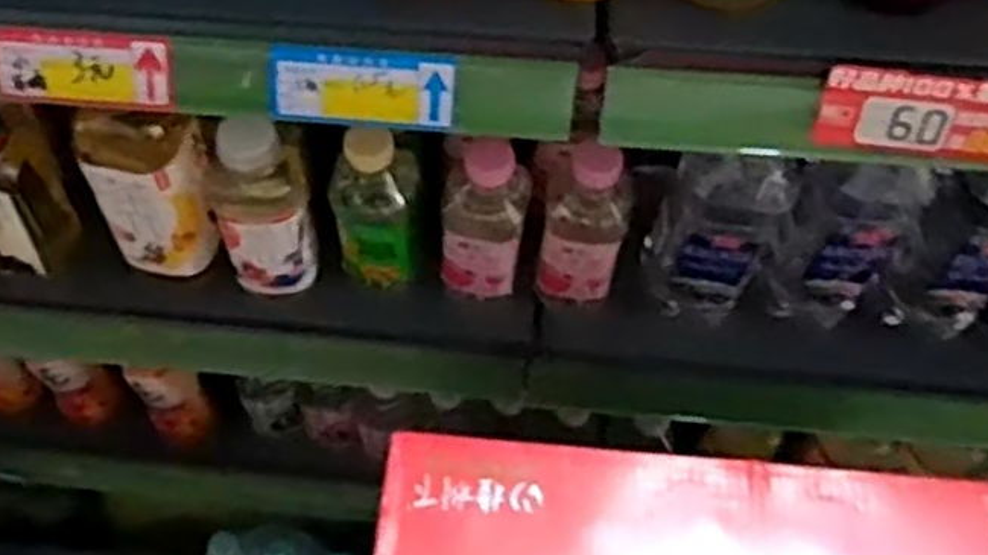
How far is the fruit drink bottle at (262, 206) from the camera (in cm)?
71.5
